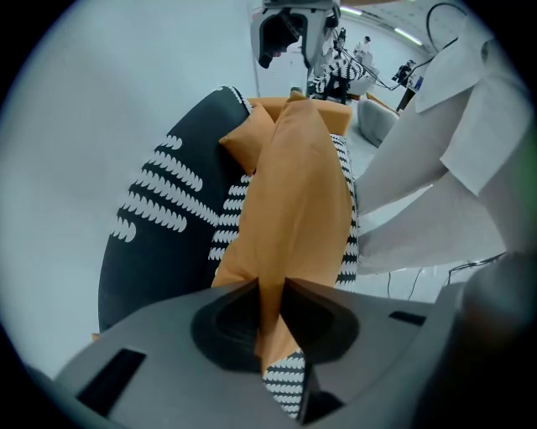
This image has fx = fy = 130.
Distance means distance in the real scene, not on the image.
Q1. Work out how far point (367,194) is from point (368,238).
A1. 6.6 inches

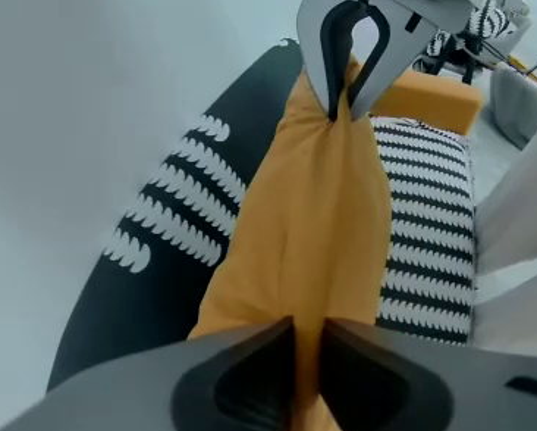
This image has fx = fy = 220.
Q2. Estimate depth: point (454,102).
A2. 20.2 inches

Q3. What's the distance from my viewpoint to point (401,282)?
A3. 17.2 inches

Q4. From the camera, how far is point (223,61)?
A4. 16.8 inches

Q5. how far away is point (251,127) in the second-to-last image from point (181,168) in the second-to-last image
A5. 12.6 inches

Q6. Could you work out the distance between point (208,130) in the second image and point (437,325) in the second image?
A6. 25.0 inches

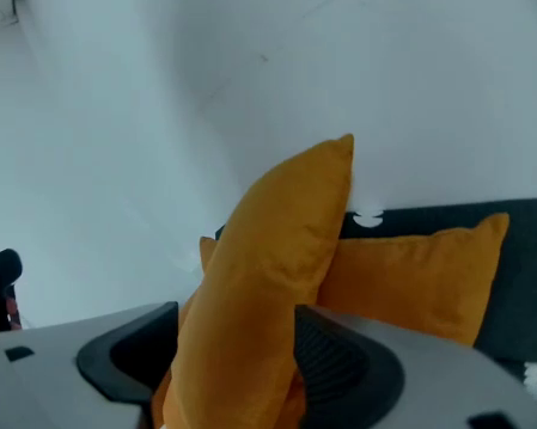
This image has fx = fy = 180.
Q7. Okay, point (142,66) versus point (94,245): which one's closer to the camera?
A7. Point (142,66)

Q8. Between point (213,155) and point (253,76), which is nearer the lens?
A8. Point (253,76)

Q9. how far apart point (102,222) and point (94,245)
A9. 4.5 inches

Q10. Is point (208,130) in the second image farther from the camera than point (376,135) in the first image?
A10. No

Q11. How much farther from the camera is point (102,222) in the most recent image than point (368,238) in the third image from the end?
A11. 8.5 inches

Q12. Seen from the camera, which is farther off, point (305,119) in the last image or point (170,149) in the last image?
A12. Point (170,149) in the last image

